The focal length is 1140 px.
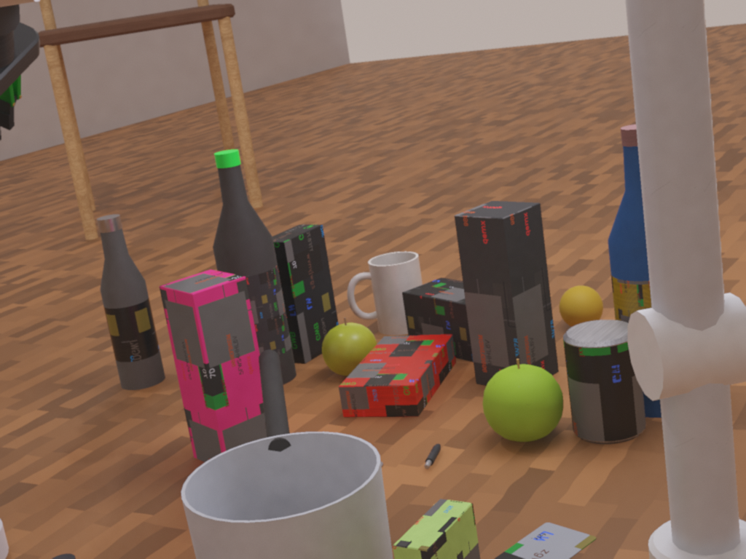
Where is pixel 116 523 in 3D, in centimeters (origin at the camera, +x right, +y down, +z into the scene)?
(-25.5, 24.4, 113.7)

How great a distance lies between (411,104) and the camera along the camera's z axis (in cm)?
409.1

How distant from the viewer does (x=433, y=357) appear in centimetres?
135.5

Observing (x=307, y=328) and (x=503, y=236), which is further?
(x=307, y=328)

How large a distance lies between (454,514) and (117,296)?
0.753 m

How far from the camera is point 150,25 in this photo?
2478 millimetres

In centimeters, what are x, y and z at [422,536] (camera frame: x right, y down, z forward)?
(3.6, 18.9, 84.0)

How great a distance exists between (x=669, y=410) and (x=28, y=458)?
808mm

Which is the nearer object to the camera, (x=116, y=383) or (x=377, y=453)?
(x=377, y=453)

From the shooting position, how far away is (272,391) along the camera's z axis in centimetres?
111.8

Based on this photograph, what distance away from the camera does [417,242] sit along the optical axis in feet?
6.827

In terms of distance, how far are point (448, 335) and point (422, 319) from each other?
72 mm

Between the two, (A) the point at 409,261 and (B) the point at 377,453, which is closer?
(B) the point at 377,453

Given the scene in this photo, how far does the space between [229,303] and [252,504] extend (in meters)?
0.236

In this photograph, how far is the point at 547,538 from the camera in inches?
38.65

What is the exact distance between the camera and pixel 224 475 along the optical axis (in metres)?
1.025

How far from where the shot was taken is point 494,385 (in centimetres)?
116.6

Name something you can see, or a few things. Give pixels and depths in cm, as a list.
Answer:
- can (602, 383): 112.5 cm
- mug (388, 290): 156.5 cm
